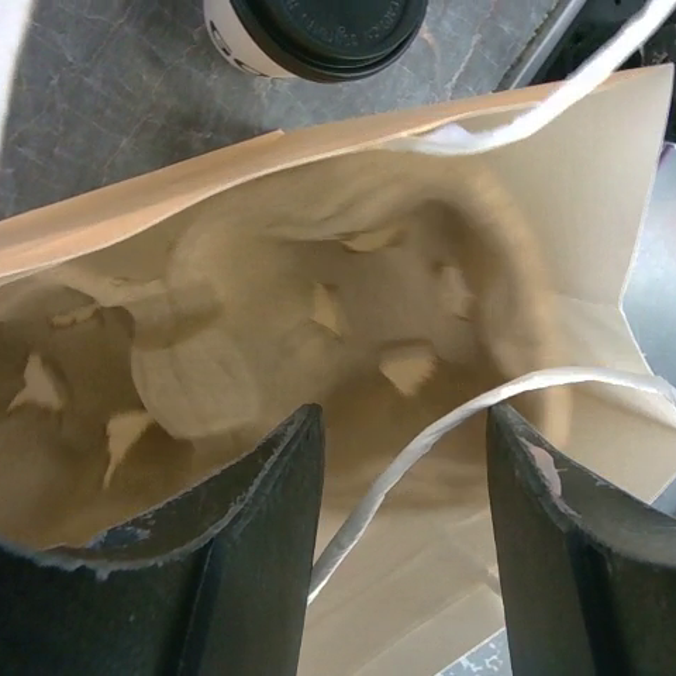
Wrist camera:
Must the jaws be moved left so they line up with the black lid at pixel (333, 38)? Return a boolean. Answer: True
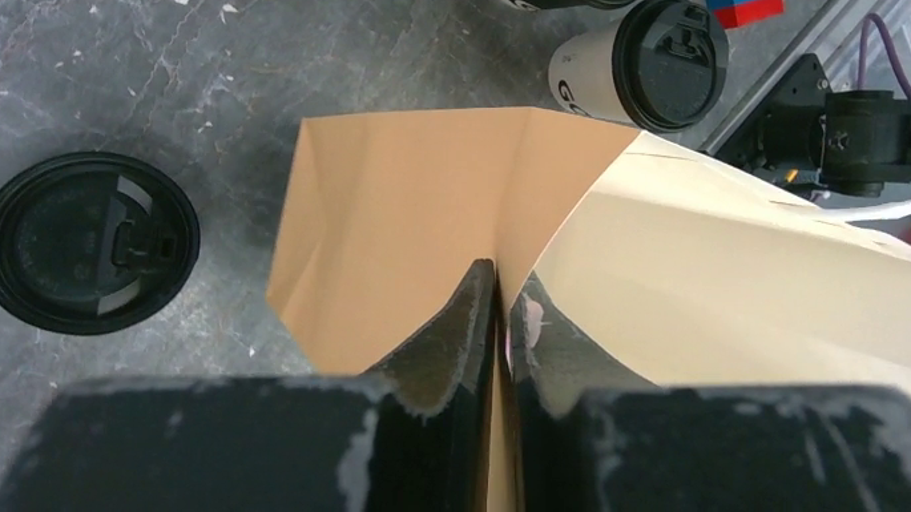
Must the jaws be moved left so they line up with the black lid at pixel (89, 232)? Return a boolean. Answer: True
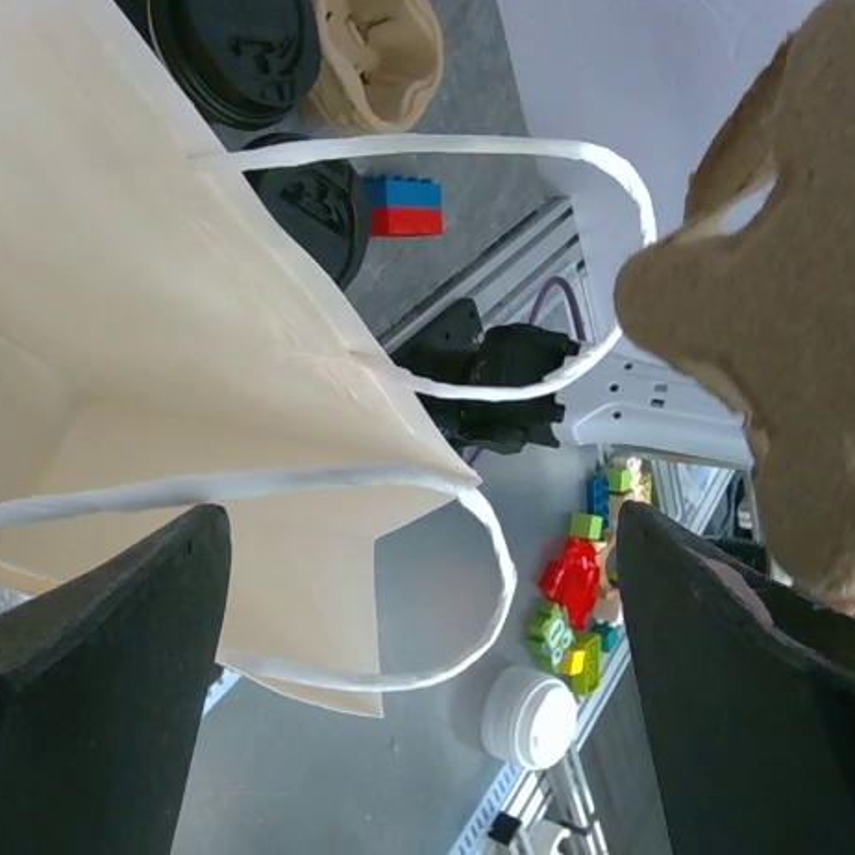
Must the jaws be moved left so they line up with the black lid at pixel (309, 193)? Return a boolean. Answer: True
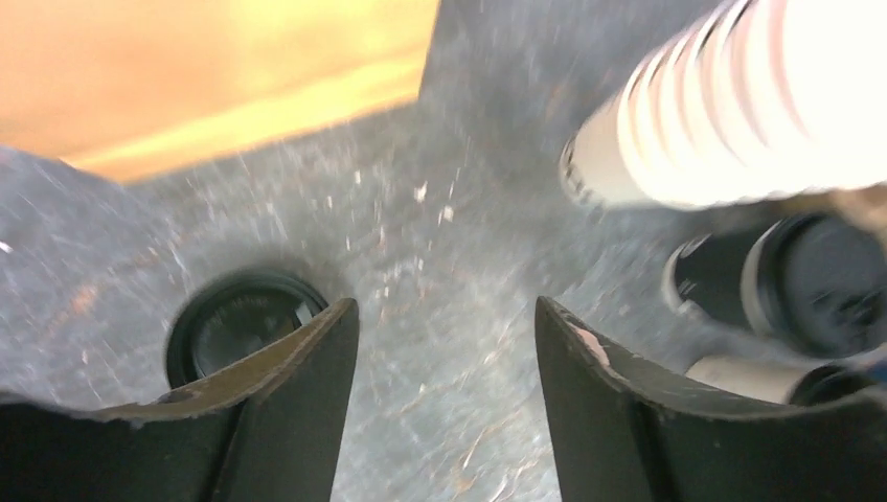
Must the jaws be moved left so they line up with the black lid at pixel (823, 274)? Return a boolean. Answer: False
